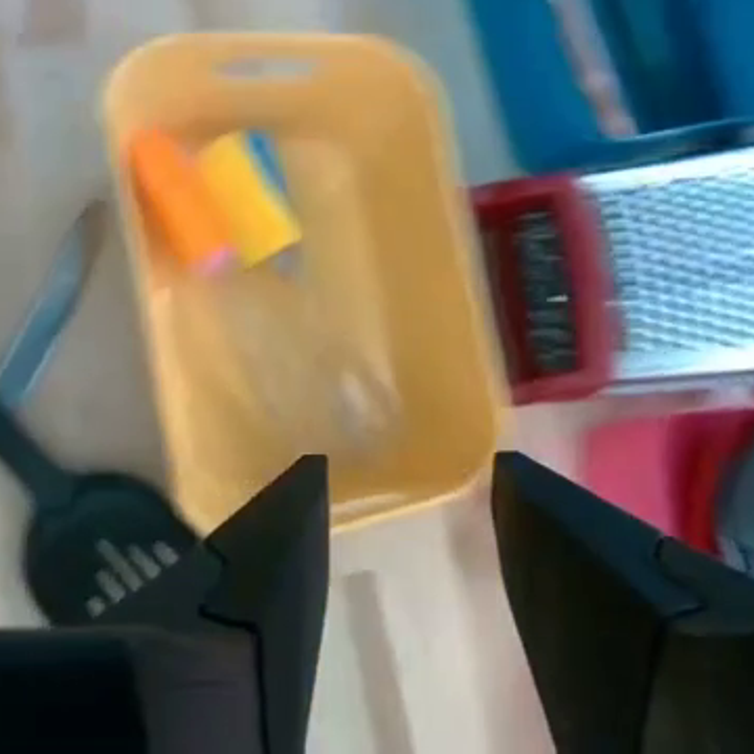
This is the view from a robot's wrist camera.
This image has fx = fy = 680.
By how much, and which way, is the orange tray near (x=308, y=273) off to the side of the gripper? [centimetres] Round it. 4 to the left
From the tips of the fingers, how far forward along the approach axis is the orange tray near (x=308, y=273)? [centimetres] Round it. 25
